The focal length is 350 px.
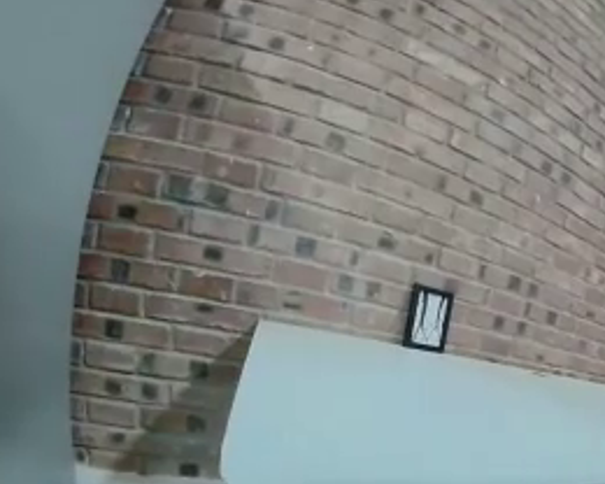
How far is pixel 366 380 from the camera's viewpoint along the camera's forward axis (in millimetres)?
422

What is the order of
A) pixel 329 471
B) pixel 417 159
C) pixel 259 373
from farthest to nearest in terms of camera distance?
pixel 417 159, pixel 259 373, pixel 329 471

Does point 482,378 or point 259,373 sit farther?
point 482,378

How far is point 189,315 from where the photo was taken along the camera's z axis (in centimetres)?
74.9

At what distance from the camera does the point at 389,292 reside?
798mm

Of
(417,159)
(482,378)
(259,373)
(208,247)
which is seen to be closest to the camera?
(259,373)

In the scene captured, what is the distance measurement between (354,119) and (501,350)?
69.3 cm

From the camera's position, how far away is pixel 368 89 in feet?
2.70

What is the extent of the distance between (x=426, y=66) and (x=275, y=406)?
85.8 cm

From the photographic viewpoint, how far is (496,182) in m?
0.85

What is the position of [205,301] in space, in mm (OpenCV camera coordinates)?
(-201, 114, 756)

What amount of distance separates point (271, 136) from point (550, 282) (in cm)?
82.4

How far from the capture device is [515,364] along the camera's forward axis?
2.705 feet

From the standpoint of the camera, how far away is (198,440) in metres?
0.73

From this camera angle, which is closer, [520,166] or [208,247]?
[208,247]

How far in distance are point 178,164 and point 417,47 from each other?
597mm

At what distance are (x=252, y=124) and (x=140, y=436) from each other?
695 mm

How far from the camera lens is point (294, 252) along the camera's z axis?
782mm

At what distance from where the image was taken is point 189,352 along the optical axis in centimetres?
74.3

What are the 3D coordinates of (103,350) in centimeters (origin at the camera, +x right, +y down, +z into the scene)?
(-42.5, 19.5, 72.5)

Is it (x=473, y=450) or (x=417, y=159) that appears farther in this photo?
(x=417, y=159)

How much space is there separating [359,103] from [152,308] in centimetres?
61.0

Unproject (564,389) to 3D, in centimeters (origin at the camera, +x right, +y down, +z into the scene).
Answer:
(60.7, 31.9, 62.1)
